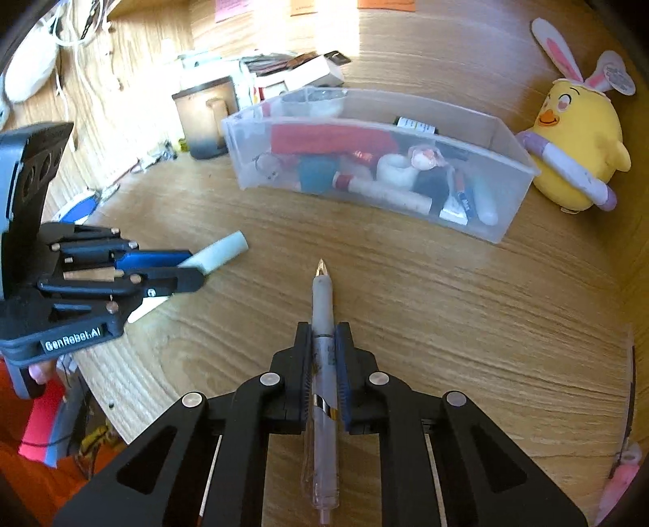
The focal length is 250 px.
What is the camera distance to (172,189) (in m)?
0.268

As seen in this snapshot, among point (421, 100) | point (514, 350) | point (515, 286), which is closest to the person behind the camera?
point (514, 350)

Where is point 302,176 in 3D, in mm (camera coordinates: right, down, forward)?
(-15, -79, 207)

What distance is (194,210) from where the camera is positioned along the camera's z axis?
8.97 inches

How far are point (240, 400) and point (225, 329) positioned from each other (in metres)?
0.082

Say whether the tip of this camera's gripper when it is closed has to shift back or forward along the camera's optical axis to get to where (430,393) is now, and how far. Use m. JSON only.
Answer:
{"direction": "back", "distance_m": 0.024}

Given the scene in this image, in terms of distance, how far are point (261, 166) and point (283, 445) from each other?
21.6 centimetres

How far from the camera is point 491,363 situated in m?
0.110

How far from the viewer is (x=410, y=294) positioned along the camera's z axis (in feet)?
0.479

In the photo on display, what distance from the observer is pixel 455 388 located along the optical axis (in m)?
0.105

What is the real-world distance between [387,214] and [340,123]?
0.083 meters

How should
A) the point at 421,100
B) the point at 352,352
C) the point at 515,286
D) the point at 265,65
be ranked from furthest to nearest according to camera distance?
the point at 265,65
the point at 421,100
the point at 515,286
the point at 352,352

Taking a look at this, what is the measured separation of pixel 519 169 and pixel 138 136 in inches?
22.79

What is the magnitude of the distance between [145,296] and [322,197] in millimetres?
164

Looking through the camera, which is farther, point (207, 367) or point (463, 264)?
point (463, 264)

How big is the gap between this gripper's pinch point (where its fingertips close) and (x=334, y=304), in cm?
2.4

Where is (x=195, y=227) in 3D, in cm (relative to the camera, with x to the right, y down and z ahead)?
(-11.4, -3.8, 20.8)

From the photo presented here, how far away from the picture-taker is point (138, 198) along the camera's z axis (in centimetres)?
26.9

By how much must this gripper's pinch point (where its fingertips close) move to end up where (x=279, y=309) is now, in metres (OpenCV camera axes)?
(-0.025, -0.012, 0.017)

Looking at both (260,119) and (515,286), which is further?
(260,119)

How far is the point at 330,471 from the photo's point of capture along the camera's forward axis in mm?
73

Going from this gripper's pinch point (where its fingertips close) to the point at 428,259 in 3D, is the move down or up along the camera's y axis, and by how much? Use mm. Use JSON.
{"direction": "up", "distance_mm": 43}

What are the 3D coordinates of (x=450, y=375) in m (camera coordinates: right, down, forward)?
(0.068, 0.056, 0.110)

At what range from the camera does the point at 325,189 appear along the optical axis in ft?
0.686

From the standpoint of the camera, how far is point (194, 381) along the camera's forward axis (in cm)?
11.7

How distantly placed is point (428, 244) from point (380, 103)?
0.201 metres

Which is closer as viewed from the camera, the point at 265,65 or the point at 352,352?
the point at 352,352
